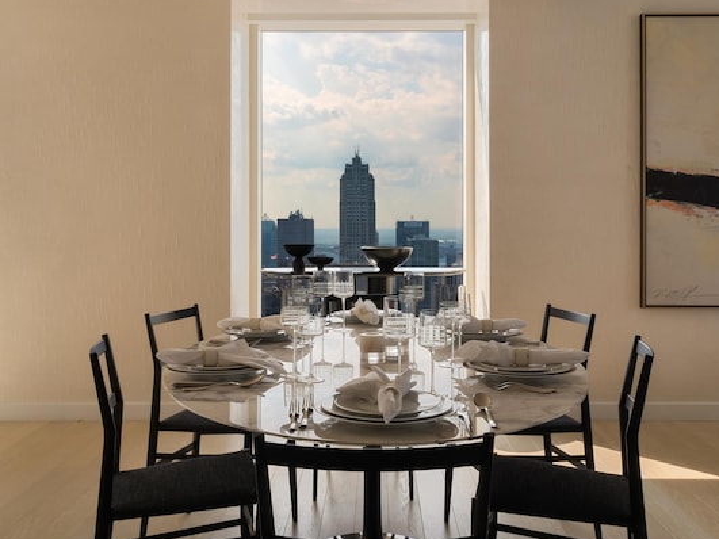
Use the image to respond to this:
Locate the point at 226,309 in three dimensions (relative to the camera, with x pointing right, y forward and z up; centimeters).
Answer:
(-84, 429, -25)

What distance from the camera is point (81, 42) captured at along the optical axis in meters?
4.28

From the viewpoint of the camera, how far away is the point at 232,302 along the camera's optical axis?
432cm

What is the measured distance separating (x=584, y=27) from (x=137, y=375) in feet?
11.7

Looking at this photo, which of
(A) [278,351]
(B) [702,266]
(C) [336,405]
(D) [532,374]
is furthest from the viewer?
(B) [702,266]

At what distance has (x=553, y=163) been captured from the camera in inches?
166

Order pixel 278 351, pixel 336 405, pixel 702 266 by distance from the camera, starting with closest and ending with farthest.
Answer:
pixel 336 405 < pixel 278 351 < pixel 702 266

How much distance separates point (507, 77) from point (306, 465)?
3.59 metres

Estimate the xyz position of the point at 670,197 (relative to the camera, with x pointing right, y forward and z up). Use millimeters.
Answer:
(1929, 4166, 449)

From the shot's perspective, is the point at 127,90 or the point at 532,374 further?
the point at 127,90

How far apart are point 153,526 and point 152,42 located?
9.63 feet

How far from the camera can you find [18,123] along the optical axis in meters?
4.30

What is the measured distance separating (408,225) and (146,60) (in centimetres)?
207

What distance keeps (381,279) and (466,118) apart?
1.59 m

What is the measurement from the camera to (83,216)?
432 centimetres

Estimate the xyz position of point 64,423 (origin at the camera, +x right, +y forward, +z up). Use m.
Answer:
(-1.84, 4.27, -0.96)

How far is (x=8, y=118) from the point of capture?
4.30 metres

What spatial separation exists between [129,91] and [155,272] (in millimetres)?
1157

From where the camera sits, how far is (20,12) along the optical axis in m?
4.27

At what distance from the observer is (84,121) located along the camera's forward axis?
4298 mm

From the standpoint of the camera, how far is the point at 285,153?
492cm

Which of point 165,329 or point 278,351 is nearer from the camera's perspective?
point 278,351

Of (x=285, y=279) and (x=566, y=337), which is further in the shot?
(x=566, y=337)
